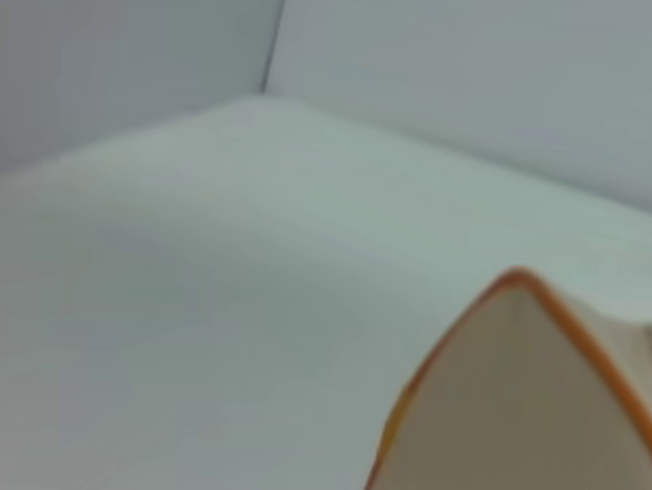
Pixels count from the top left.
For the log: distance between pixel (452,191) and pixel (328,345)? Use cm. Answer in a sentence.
A string stretched from pixel (452,191) to pixel (328,345) would measure 28.7 cm.
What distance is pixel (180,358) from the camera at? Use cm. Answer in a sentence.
The distance between the lens and pixel (180,358) is 53.2 cm.
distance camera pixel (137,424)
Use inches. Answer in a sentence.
Relative to the camera, pixel (137,424) sits at a depth of 18.7 in.
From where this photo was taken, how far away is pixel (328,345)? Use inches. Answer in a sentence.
Pixel (328,345) lies at roughly 22.7 in from the camera.
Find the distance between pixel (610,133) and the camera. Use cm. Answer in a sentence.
Pixel (610,133) lies at roughly 90.1 cm from the camera.
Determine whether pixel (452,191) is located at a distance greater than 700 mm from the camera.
Yes
